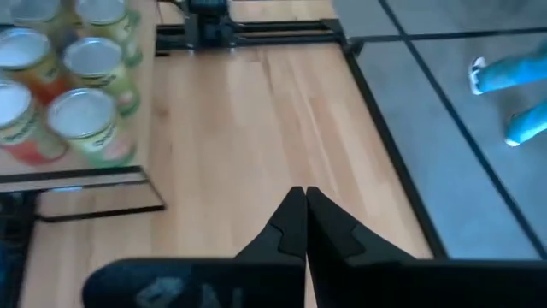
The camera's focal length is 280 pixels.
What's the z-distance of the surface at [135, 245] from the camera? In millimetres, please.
486
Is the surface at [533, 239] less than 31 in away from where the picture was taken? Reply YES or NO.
NO
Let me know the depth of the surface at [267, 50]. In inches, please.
29.7
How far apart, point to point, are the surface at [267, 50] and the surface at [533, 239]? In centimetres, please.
180.7
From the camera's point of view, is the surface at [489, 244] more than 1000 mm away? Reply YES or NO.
YES
